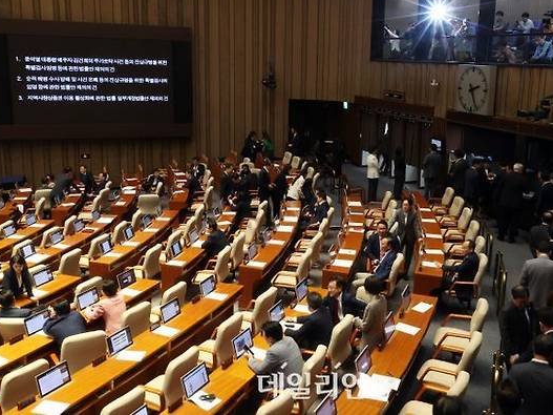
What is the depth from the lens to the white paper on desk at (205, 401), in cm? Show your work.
Edge pixels: (189, 399), (221, 401)
True span across the view ~ 28.9 cm
Span in the image = sqrt((221 - 189)**2 + (401 - 399)**2) = 32 px
Focal length ~ 590 px
Depth = focal length * true span / span in the image = 590 * 28.9 / 32 = 532.8 cm
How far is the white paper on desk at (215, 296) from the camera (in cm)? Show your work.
Edge pixels: (208, 294), (227, 298)
True span across the view ~ 26.2 cm
Span in the image = sqrt((227 - 208)**2 + (298 - 294)**2) = 19 px
Depth = focal length * true span / span in the image = 590 * 26.2 / 19 = 813.6 cm
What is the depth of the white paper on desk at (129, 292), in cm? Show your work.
Edge pixels: (120, 290), (140, 293)
True span across the view ~ 27.6 cm
Span in the image = sqrt((140 - 120)**2 + (293 - 290)**2) = 20 px
Depth = focal length * true span / span in the image = 590 * 27.6 / 20 = 814.2 cm
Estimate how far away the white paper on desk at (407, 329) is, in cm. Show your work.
Edge pixels: (395, 325), (418, 332)
True span across the view ~ 27.4 cm
Span in the image = sqrt((418 - 395)**2 + (332 - 325)**2) = 24 px
Depth = focal length * true span / span in the image = 590 * 27.4 / 24 = 673.6 cm
